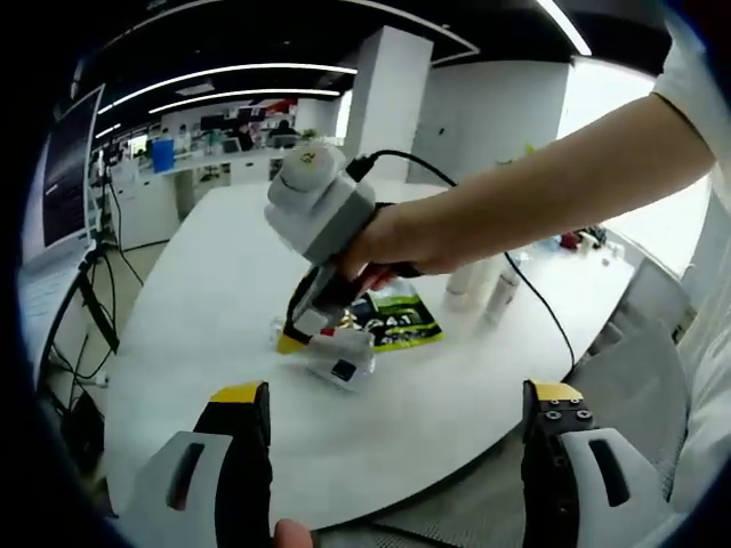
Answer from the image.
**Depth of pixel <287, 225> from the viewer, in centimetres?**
Somewhere near 15.9 centimetres.

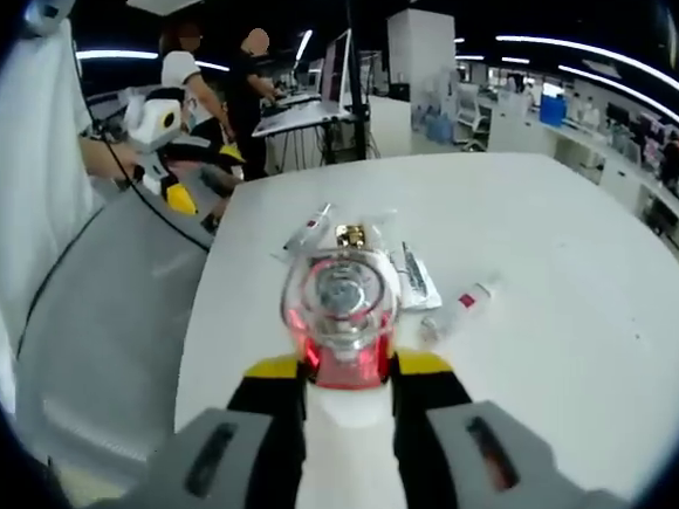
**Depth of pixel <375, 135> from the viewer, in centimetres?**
Somewhere near 197.5 centimetres.

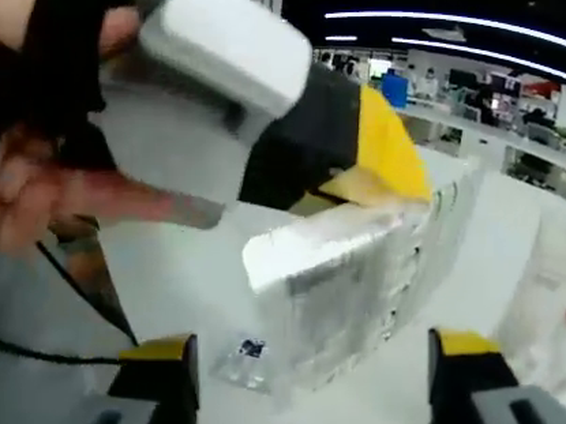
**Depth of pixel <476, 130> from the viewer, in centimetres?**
Somewhere near 195.6 centimetres.

